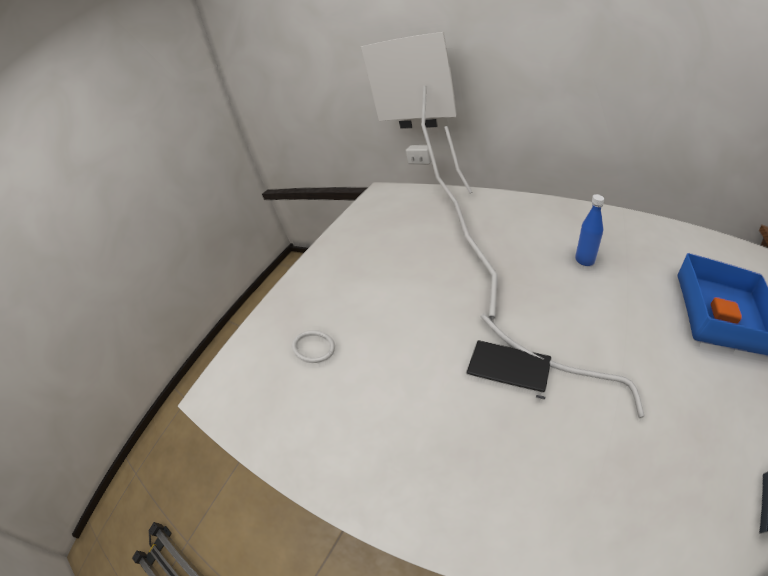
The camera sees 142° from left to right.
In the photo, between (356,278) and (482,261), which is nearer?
(482,261)

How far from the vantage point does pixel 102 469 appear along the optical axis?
42.48 inches

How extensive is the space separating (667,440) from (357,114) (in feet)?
5.339

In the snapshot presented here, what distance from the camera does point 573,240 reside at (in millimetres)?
724

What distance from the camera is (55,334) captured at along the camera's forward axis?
0.896 meters

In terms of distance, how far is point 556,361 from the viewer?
50.3 cm

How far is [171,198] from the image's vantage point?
1423 millimetres

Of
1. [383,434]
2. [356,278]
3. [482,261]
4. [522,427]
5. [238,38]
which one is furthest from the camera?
[238,38]

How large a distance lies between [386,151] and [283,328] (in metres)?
1.088

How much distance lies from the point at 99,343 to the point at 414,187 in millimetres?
1762

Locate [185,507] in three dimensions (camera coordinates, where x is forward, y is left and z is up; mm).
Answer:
(1015, 965, -1067)

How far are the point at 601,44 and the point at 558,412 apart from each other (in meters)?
1.193

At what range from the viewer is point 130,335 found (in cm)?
131.3

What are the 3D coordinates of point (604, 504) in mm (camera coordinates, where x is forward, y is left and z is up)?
(300, -332, -326)

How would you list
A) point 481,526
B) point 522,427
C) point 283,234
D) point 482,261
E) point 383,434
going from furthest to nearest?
point 283,234 → point 482,261 → point 383,434 → point 522,427 → point 481,526

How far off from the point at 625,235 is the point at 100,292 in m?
2.212

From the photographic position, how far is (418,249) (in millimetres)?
826

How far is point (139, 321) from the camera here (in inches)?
53.55

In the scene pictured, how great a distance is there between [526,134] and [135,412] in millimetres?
2517

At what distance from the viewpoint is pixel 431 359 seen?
57.4 centimetres

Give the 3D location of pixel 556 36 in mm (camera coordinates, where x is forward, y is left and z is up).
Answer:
(724, -618, 901)

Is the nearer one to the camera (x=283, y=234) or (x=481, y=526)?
(x=481, y=526)

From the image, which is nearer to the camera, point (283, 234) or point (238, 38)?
point (238, 38)
